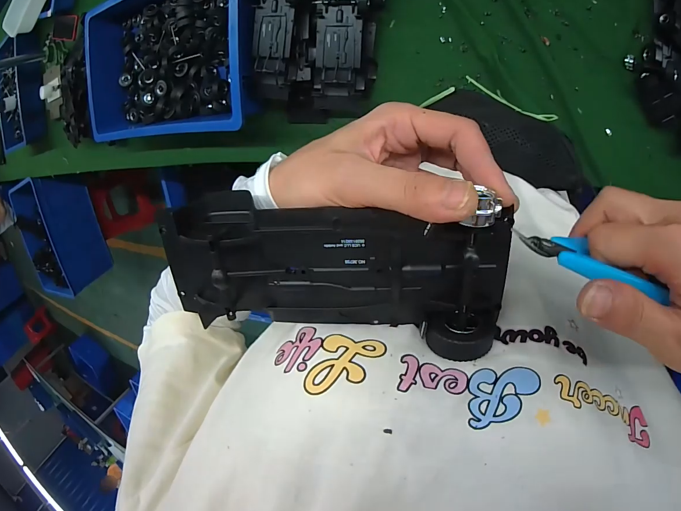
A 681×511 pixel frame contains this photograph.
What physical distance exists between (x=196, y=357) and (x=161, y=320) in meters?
0.050

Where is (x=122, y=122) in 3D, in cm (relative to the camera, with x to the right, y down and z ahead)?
(-56.2, -33.3, 75.0)

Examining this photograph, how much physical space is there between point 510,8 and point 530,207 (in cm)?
36.0

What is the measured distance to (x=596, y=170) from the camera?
0.472 metres

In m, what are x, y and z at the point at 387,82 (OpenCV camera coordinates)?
(0.074, -0.285, 0.540)

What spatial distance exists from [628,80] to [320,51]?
507 mm

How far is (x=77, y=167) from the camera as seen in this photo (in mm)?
978

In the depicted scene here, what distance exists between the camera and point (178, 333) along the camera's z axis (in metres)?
0.265

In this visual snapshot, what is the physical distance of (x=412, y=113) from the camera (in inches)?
7.05

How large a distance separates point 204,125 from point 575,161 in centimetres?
57.4

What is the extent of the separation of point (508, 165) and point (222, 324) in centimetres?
32.0

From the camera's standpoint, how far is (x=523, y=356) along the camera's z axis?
0.176 m

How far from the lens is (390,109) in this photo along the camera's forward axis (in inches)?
7.22

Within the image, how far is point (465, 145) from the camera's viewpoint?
0.547 ft

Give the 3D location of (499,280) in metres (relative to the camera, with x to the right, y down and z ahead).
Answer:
(0.086, 0.014, 0.182)

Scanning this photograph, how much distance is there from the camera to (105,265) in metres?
1.619

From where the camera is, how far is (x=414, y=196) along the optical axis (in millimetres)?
150
